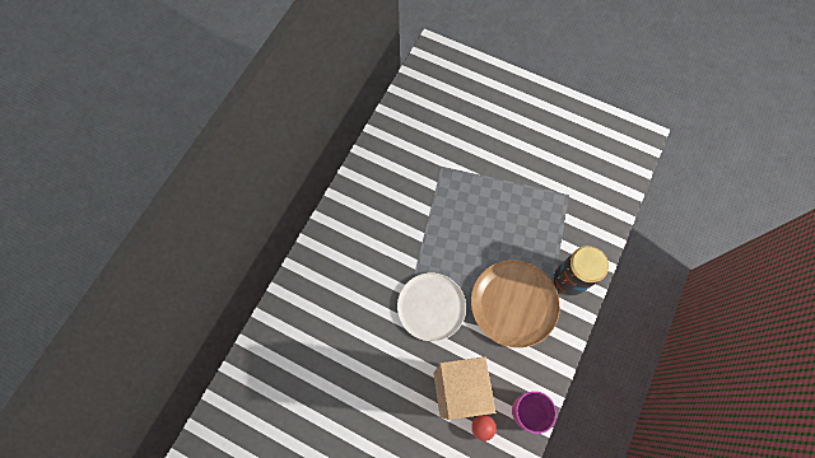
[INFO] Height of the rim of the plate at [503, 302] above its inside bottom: 0.5 in
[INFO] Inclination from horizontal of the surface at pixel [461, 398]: 0°
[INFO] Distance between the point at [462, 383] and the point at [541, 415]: 11.0 in
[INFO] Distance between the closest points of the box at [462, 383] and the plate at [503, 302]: 2.5 in
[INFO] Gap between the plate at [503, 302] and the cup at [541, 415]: 3.1 in
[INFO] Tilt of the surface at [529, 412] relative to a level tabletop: 0°
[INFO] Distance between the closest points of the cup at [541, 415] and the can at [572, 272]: 7.7 in
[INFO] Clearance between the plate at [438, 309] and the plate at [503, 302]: 0.4 in
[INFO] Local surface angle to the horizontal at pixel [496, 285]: 1°
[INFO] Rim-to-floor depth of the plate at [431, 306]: 0.3 in
